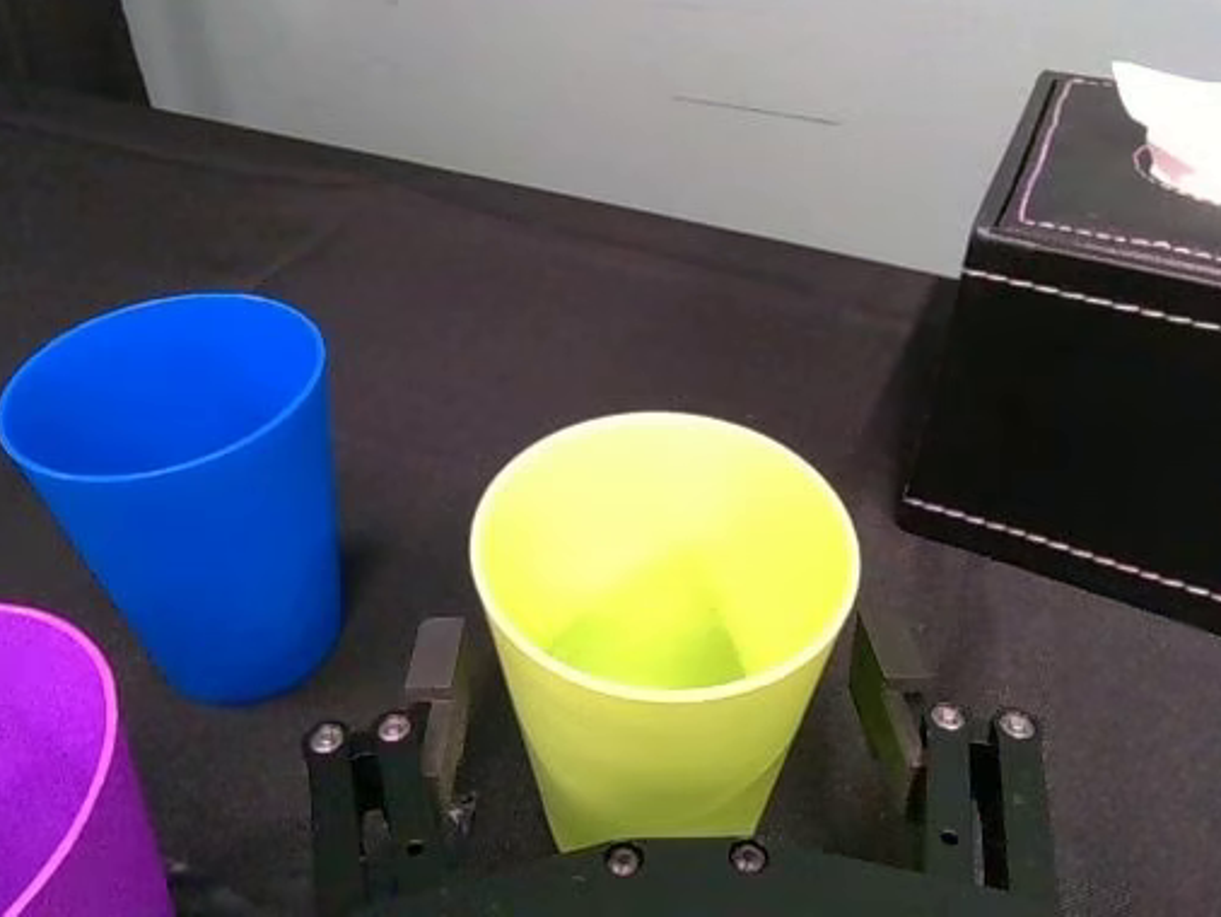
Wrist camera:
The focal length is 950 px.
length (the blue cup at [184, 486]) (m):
0.092
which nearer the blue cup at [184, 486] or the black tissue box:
blue cup
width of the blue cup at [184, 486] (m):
0.058
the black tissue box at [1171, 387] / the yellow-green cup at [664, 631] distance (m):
0.126
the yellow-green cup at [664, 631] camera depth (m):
0.189
